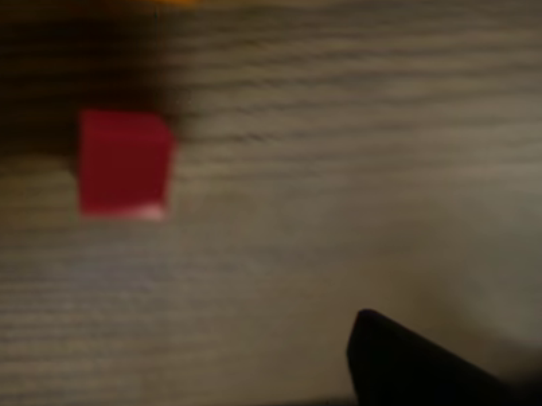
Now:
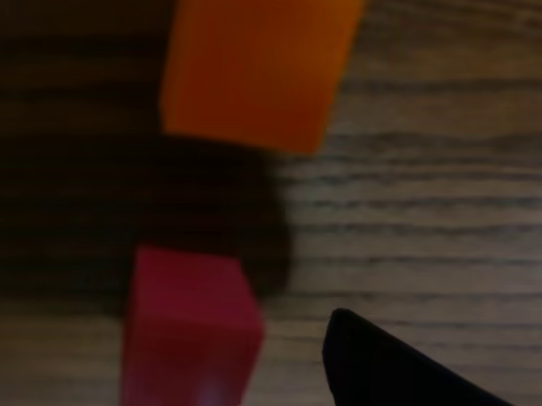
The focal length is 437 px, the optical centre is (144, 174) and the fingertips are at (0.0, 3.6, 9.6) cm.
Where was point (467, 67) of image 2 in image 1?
out of view
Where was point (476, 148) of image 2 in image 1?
[314, 15]
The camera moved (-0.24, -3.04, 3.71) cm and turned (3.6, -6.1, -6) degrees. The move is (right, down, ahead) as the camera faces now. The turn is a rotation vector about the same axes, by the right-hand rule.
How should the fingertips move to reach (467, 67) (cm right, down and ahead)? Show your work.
Same point in image 1: out of view, so can't triangulate
Estimated depth ≈ 9.5 cm
Right of the camera = (x - centre x) × depth / focal length = (467 - 144) × 9.5 / 437 = 7.0 cm
Down from the camera = (y - centre y) × depth / focal length = (67 - 174) × 9.5 / 437 = -2.3 cm
Offset = (right, down, depth) - fingertips = (7.0, -2.3, 9.5) - (0.0, 3.6, 9.6) = (7.0, -5.9, -0.1) cm
Between the fingers? no
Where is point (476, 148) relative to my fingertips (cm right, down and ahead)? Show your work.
Same point in image 1: (314, 15)
Lens distortion: small
With the camera's turn undone = (314, 15) rotated by (-3.6, 6.1, 6) degrees = (381, 60)
Parallax in x = 381 - 476 = -95 px
Pixels from centre = 381 - 144 = 237 px
Depth = (focal length × move right - pixels from centre × move ahead) / parallax = (437 × (-0.24) - 237 × 3.71) / (-95) = (-104.88 - 879.27) / (-95) = -984.15 / (-95) = 10.4 cm
Right of the camera = (x - centre x) × depth / focal length = (476 - 144) × 10.4 / 437 = 7.9 cm
Down from the camera = (y - centre y) × depth / focal length = (148 - 174) × 10.4 / 437 = -0.6 cm
Offset = (right, down, depth) - fingertips = (7.9, -0.6, 10.4) - (0.0, 3.6, 9.6) = (7.9, -4.2, 0.8) cm
Between the fingers? no
